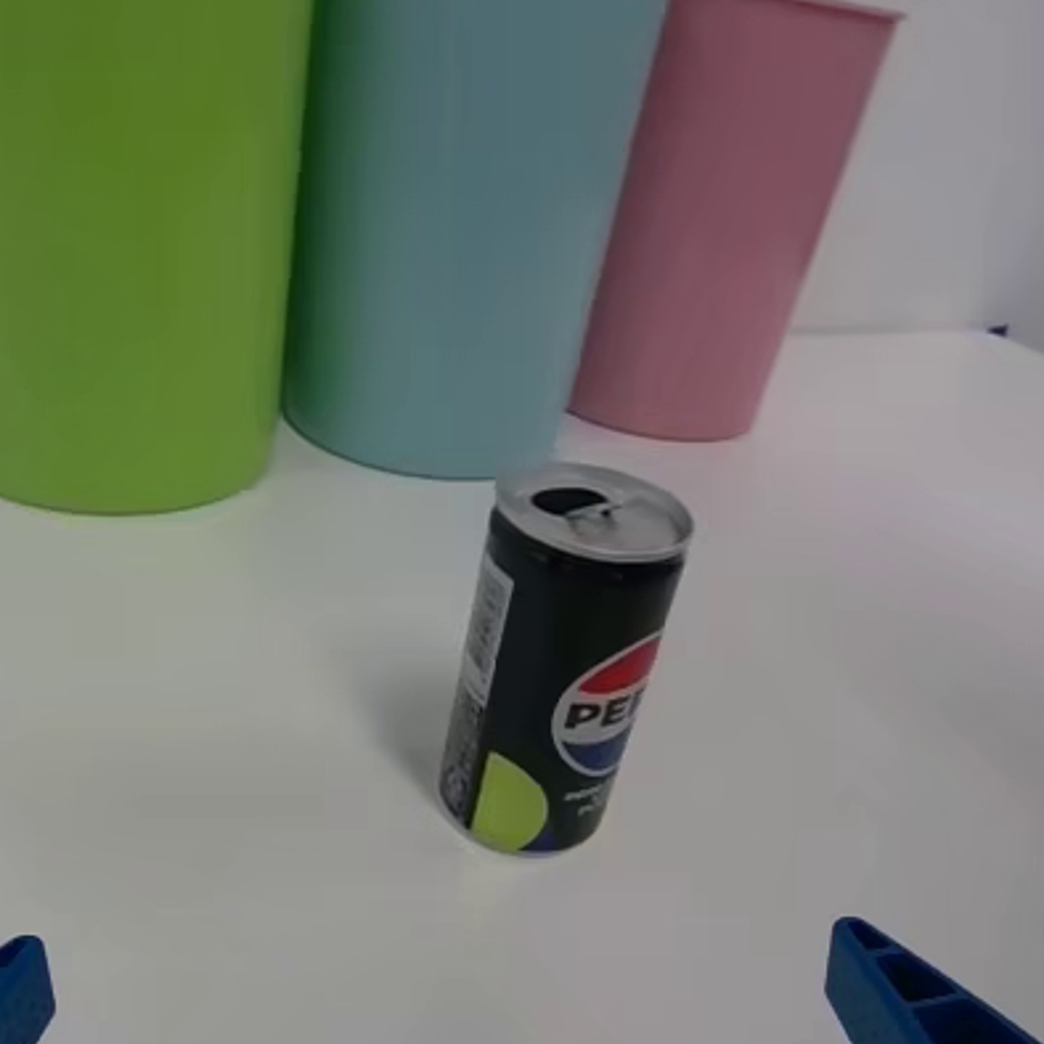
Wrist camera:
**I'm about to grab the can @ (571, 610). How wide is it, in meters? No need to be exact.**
0.05 m

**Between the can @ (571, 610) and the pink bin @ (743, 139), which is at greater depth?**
the pink bin

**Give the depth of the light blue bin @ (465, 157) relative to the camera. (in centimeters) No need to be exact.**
42 cm

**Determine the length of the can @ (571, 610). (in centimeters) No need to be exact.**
11 cm

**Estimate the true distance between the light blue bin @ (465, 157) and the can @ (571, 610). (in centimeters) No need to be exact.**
26 cm

